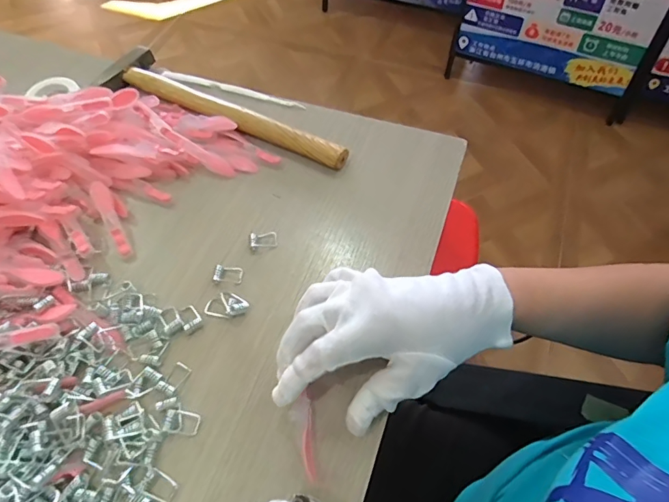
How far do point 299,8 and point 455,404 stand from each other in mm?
1711

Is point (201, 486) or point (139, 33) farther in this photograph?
point (139, 33)

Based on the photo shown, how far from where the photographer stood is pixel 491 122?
144.7 centimetres

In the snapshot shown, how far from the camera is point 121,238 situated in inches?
14.93

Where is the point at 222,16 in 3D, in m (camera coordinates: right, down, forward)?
(-0.417, -0.884, 1.730)

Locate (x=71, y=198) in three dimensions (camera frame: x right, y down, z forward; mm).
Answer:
(-223, -45, 404)

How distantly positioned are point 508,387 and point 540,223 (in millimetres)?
956

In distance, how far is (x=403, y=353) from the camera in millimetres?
274

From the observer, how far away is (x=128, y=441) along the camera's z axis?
0.981ft

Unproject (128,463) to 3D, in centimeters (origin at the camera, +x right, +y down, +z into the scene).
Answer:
(-12.8, 13.3, 29.4)

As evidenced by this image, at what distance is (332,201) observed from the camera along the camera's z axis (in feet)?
1.288

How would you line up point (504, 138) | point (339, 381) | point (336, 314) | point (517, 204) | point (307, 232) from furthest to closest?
1. point (504, 138)
2. point (517, 204)
3. point (307, 232)
4. point (339, 381)
5. point (336, 314)

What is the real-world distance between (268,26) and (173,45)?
346 mm

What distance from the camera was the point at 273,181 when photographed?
40.9cm

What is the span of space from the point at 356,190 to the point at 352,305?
0.483 ft

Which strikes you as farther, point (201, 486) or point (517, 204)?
point (517, 204)

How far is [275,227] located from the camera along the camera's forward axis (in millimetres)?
382

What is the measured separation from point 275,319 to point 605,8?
1462mm

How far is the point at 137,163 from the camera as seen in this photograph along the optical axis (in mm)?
409

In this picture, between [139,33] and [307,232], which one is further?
[139,33]

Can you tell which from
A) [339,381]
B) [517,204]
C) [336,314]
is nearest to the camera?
[336,314]

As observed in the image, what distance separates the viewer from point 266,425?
0.302 meters

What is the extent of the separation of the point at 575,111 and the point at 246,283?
1433 millimetres
